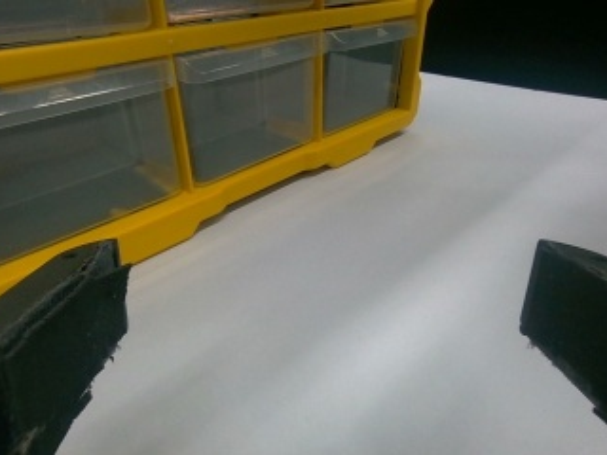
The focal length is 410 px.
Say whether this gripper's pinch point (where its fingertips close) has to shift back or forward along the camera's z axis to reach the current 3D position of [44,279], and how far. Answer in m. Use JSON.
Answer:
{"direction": "back", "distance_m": 0.044}

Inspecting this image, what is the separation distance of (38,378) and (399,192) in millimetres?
283

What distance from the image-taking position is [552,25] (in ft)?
1.754

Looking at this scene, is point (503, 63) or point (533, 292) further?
point (503, 63)

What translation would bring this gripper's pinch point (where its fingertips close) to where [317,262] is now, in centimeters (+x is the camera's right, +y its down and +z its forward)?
(0.3, 1.3, 13.0)

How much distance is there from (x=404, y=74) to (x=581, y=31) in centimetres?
29.7

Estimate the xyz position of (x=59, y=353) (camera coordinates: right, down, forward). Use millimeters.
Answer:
(-40, 21, 65)

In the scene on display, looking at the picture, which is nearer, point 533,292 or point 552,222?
point 533,292

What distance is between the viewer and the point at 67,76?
18.2cm

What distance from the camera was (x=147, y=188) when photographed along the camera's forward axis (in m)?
0.243

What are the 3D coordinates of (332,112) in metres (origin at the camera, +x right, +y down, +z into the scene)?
(0.024, -0.094, 0.339)

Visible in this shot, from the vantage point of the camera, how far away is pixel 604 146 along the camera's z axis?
0.389 m

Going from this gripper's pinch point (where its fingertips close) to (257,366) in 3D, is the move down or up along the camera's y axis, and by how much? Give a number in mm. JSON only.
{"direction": "down", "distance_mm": 54}

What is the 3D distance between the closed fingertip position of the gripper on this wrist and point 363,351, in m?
0.093

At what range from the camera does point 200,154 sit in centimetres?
25.9

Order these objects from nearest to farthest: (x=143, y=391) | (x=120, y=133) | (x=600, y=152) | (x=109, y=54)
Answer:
(x=143, y=391) → (x=109, y=54) → (x=120, y=133) → (x=600, y=152)

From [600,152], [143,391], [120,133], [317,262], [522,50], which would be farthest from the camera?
[522,50]

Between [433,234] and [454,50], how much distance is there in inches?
18.42

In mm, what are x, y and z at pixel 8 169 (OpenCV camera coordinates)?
(-137, -27, 184)

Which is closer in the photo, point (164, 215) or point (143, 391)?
point (143, 391)

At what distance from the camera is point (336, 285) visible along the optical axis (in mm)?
228

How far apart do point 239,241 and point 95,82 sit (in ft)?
0.395

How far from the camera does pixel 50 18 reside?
17.5cm

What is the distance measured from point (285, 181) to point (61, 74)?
18.0 centimetres

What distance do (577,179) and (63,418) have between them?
1.239 feet

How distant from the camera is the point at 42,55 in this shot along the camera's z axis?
173 mm

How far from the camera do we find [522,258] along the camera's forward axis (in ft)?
0.816
